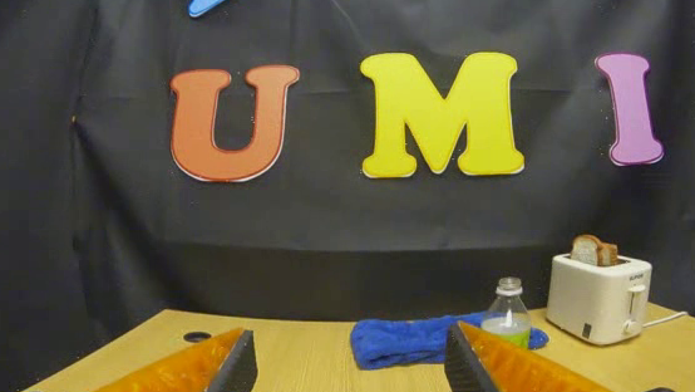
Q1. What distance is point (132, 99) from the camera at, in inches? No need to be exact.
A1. 32in

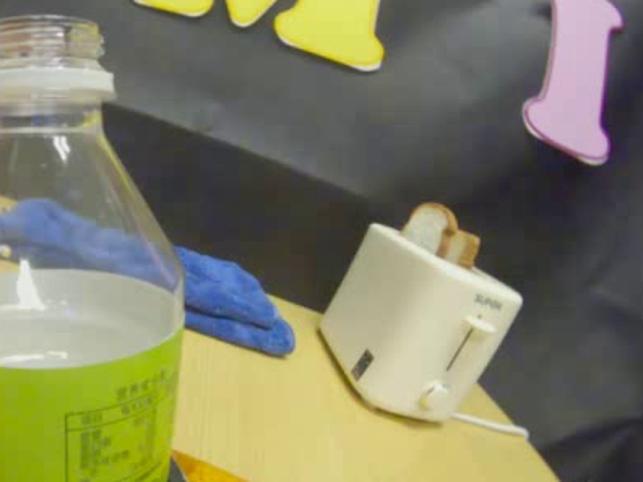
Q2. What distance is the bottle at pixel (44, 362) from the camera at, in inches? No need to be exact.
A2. 3in

